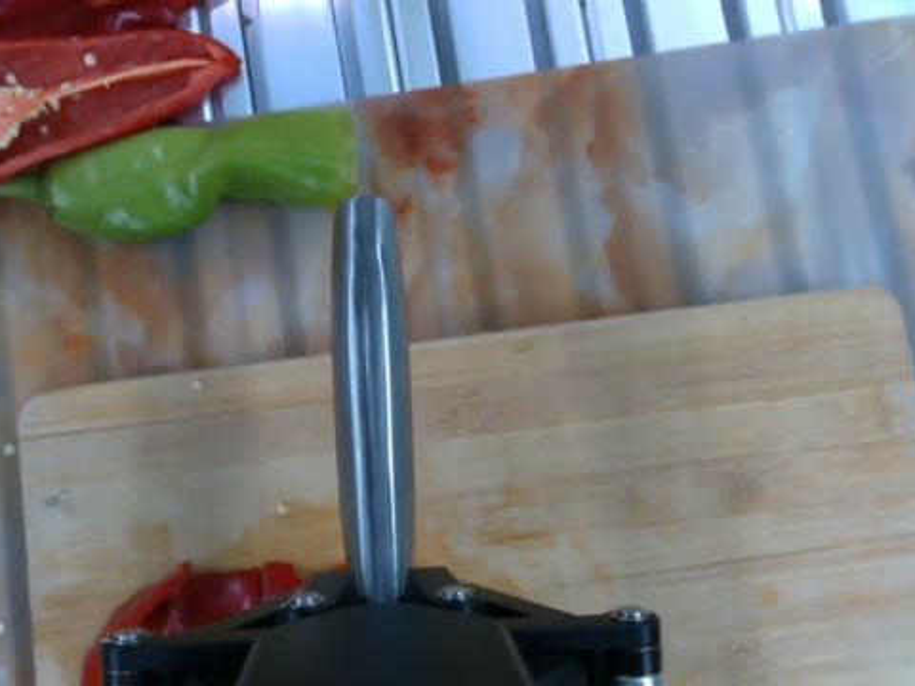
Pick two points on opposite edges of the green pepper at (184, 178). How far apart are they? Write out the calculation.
Real size ≈ 12.4 cm
Edges: (39, 204), (354, 148)
Apparent size = √((354 - 39)² + (204 - 148)²) = 320 px
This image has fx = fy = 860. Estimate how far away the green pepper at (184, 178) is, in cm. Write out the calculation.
Depth = focal length × real size / apparent size = 860 × 12.4 / 320 = 33.3 cm
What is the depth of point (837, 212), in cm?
34.6
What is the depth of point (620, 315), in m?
0.34
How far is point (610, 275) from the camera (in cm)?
34.7
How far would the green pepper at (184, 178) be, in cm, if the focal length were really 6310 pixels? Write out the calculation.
Depth = focal length × real size / apparent size = 6310 × 12.4 / 320 = 244.5 cm
